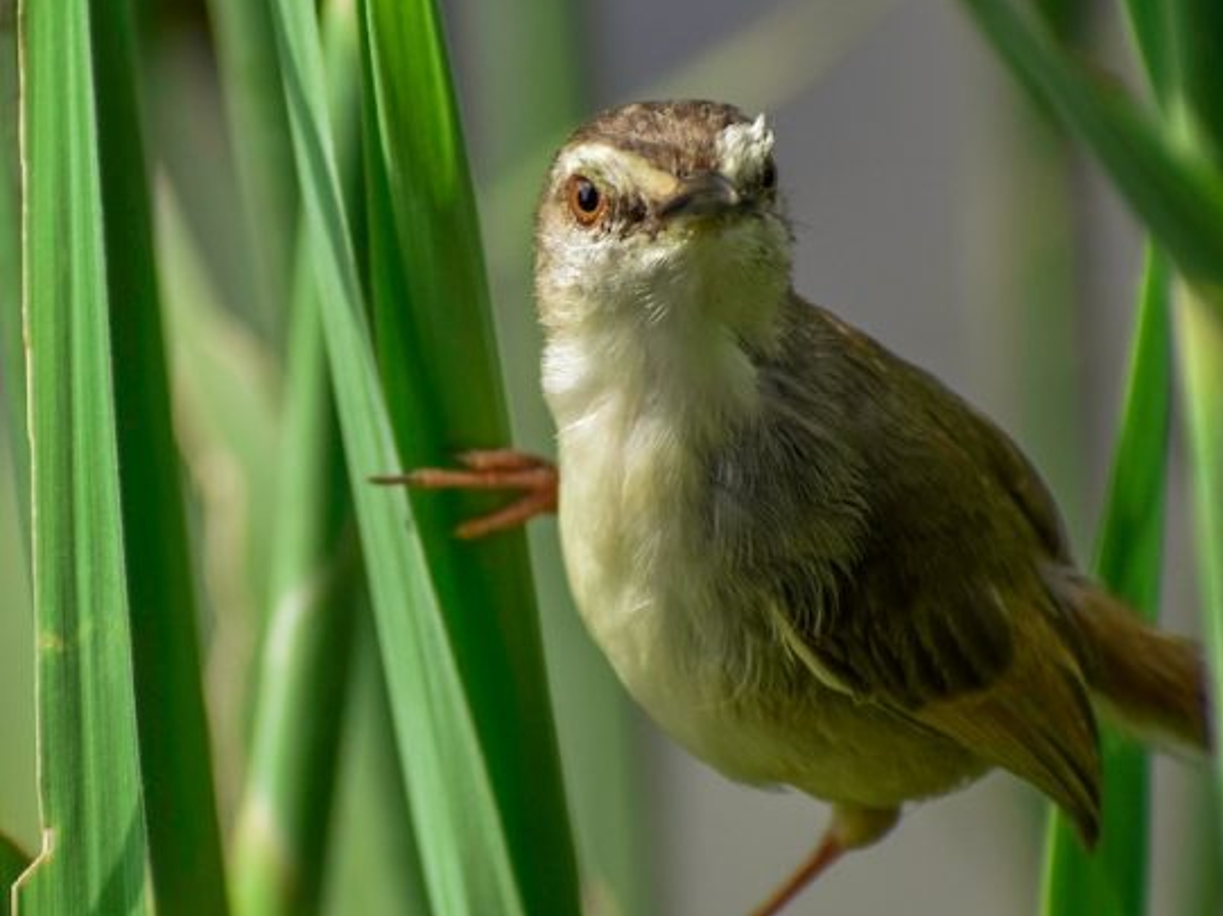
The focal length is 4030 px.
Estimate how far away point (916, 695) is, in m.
0.38
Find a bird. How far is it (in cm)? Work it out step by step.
Position in the image: (794, 534)
Edges: (586, 127), (930, 797)
Size in pixels = sqrt((930 - 586)^2 + (797 - 127)^2) = 753 px
True size: about 6.9 cm
Distance = focal length * true size / size in pixels = 4030 * 6.9 / 753 = 36.9 cm
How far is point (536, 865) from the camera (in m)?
0.28
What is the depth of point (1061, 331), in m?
0.42
